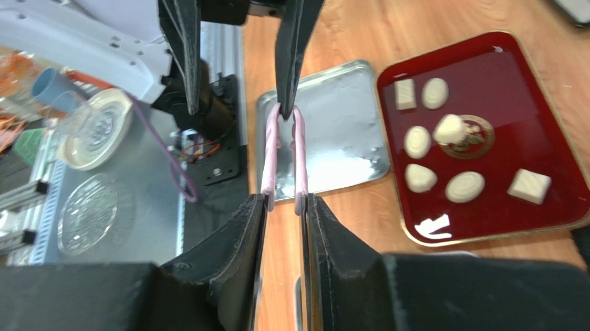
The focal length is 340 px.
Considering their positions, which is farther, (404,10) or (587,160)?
(404,10)

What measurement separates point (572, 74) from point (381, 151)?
21.3cm

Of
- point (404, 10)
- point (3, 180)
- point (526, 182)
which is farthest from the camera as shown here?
point (3, 180)

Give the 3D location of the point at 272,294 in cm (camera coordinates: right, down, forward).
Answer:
(-2.7, 15.9, 41.6)

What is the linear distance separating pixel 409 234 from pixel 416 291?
345 millimetres

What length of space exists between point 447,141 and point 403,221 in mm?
107

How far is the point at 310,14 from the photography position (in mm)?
198

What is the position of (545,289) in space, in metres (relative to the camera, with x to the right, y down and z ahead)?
(0.024, 0.012, 0.033)

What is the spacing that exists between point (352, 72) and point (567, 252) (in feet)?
1.06

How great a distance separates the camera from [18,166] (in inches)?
100.83

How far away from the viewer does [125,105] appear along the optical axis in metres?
0.67

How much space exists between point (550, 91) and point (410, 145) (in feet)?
0.51

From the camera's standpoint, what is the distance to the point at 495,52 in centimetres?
40.8

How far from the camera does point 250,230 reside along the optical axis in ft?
0.36

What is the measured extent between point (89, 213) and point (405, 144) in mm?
570

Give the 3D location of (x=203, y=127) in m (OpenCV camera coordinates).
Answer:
(-0.136, -0.056, 0.500)

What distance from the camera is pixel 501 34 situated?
1.315 feet

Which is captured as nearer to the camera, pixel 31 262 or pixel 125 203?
pixel 125 203

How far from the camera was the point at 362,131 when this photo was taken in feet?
1.47

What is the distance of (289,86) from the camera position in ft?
0.69

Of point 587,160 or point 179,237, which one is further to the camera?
point 179,237

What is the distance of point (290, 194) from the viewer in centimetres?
45.6

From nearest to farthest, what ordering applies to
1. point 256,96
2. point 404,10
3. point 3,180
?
point 404,10
point 256,96
point 3,180
